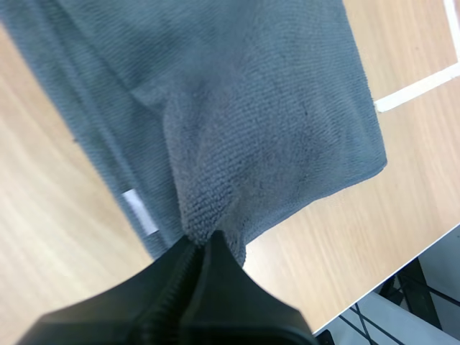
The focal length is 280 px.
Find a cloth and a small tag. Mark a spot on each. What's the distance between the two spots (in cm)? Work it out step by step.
Cloth: at (139, 75), depth ≈ 16.1 cm
Small tag: at (130, 195), depth ≈ 17.2 cm
Offset across the image ≈ 7.2 cm
Depth offset = 17.2 − 16.1 = 1.1 cm
Straight-line distance = √(offset across the image² + depth offset²) = √(7.2² + 1.1²) = 7.3 cm
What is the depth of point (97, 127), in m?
0.161
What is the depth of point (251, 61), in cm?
14.4
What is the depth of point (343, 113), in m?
0.190
